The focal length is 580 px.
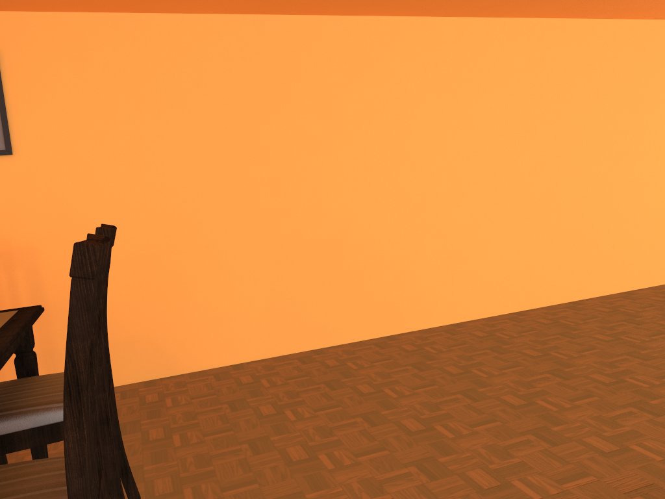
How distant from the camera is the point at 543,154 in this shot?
3.45m

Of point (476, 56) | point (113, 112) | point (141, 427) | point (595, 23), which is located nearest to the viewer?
point (141, 427)

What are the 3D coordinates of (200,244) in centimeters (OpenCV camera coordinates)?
(-65, -2, 281)

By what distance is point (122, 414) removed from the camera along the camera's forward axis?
7.73 feet

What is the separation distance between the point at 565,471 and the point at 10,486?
1.37 m

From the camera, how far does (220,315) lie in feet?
9.41

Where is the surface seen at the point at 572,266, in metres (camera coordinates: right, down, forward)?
(1.49, 0.10, 3.58)

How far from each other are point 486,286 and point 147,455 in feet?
7.06

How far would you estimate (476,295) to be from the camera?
132 inches

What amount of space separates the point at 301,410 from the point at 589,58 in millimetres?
2778

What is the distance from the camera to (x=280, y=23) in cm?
287

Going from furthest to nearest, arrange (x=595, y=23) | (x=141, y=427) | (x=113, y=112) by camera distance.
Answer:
1. (x=595, y=23)
2. (x=113, y=112)
3. (x=141, y=427)

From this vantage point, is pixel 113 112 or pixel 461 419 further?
pixel 113 112

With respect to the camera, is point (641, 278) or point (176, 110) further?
point (641, 278)

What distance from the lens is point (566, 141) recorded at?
11.5 feet

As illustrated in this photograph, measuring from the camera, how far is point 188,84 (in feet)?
8.98

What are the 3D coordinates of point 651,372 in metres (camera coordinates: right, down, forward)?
(1.27, 0.49, 2.29)

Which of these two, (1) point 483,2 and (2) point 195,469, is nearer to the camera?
(2) point 195,469

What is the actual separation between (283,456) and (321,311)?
4.09ft

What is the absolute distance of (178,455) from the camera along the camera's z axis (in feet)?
6.33

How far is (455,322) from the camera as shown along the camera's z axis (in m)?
3.33

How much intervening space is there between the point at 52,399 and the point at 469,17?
2.87 meters

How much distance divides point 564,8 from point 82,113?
2611mm
